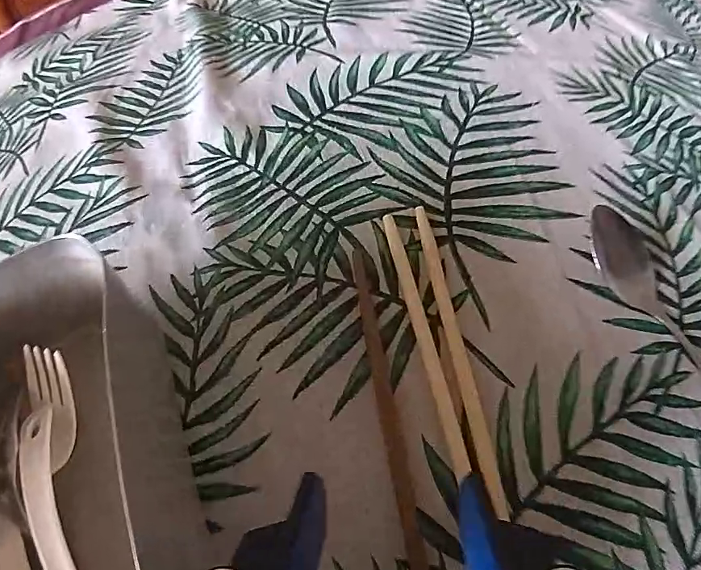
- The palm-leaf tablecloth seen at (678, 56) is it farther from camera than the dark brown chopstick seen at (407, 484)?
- yep
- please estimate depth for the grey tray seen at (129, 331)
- The distance from the camera to the grey tray seen at (129, 331) is 0.141 m.
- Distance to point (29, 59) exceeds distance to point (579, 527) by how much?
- The difference in camera distance, point (29, 59) minus point (579, 527), is 0.240 m.
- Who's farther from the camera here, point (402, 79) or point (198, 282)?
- Of point (402, 79) and point (198, 282), the one with the larger depth is point (402, 79).
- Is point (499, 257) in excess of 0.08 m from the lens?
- yep
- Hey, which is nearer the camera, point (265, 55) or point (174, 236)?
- Of point (265, 55) and point (174, 236), the shallower in depth is point (174, 236).
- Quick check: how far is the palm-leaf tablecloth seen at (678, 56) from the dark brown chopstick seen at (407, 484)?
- The distance separating the palm-leaf tablecloth seen at (678, 56) and the dark brown chopstick seen at (407, 484) is roughly 0.354 m.
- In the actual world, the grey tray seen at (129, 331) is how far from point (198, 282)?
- In the real scene, the grey tray seen at (129, 331) and point (198, 282) are separated by 0.058 m, point to point.
